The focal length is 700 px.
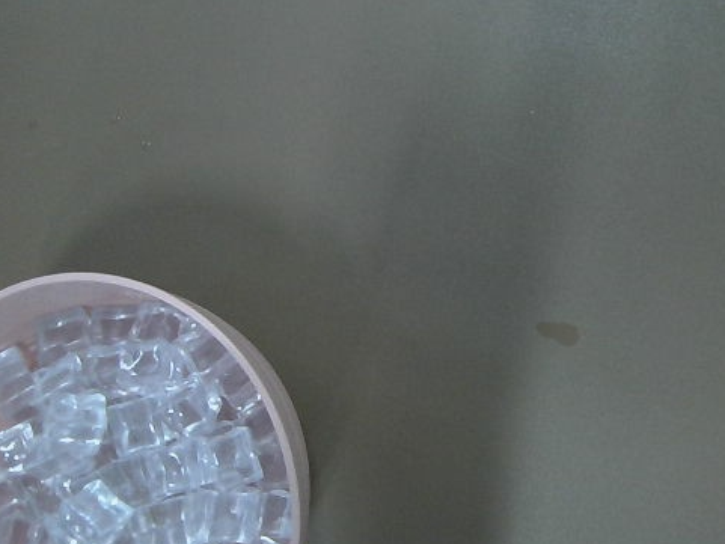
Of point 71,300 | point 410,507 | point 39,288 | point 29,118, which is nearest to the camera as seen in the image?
point 39,288

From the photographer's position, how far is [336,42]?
0.385 meters

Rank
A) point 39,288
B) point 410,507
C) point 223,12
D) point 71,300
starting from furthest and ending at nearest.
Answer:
point 223,12
point 410,507
point 71,300
point 39,288

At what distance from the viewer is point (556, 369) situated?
355 millimetres

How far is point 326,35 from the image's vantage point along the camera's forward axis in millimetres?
386

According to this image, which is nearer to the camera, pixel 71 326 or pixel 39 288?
pixel 39 288

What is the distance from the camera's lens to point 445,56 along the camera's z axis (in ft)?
1.215

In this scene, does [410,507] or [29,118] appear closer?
[410,507]

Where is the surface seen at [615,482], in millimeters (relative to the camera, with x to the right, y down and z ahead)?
(128, 107, 348)

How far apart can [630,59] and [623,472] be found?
21.1 cm

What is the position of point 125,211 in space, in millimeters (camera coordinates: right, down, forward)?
(-137, -35, 414)

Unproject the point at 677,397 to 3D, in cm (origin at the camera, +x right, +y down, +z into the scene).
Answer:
(15.7, 6.3, 34.1)

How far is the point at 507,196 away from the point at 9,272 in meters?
0.298

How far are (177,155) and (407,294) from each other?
0.512 ft

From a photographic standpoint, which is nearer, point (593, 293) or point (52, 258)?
point (593, 293)

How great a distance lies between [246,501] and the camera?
0.333 meters

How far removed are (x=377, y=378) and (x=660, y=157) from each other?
0.187 m

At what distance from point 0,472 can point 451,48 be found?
31.4 centimetres

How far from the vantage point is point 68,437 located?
1.129ft

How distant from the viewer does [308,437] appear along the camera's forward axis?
1.269 ft

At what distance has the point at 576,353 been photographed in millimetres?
353

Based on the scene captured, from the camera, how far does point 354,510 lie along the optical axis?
14.98 inches
